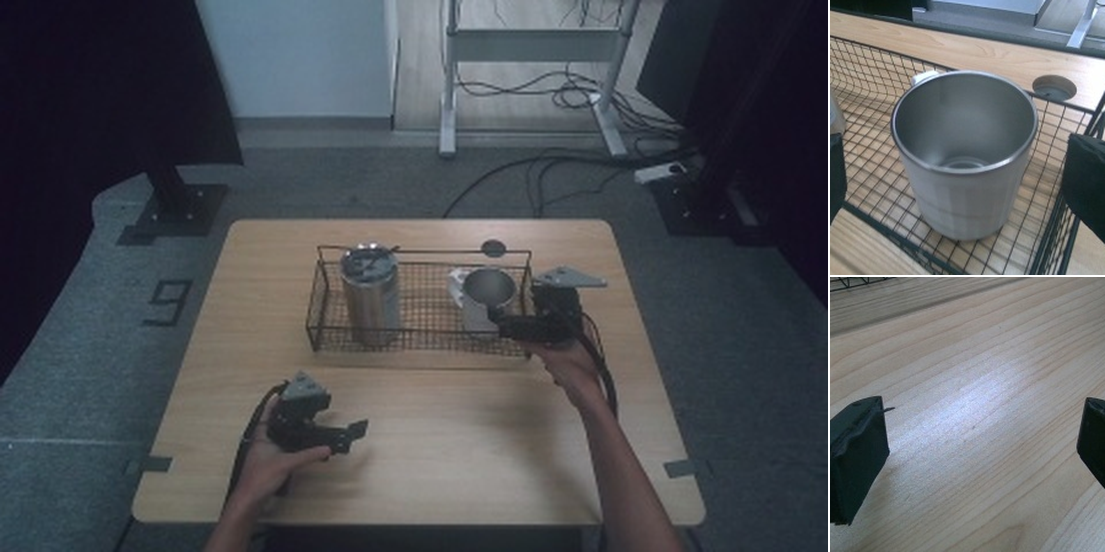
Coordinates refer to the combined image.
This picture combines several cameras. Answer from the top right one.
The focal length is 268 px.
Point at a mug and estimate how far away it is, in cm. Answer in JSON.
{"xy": [965, 150], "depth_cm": 24.2}
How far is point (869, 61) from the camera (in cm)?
40.0
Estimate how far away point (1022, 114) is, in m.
0.174
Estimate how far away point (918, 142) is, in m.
0.213
